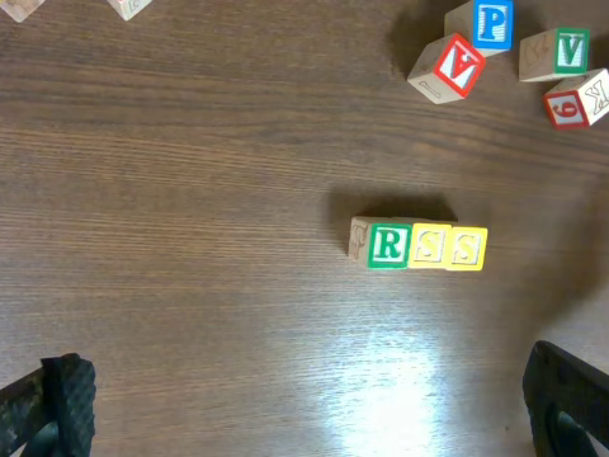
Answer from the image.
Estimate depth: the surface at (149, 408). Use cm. About 26.7 centimetres.
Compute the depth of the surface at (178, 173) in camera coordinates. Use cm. About 25.2 centimetres.
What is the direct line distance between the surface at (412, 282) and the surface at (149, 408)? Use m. About 0.206 metres.
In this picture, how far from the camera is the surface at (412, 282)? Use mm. About 315 millimetres.
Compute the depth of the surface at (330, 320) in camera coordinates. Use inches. About 11.7 inches.
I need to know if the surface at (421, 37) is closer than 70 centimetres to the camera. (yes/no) Yes.
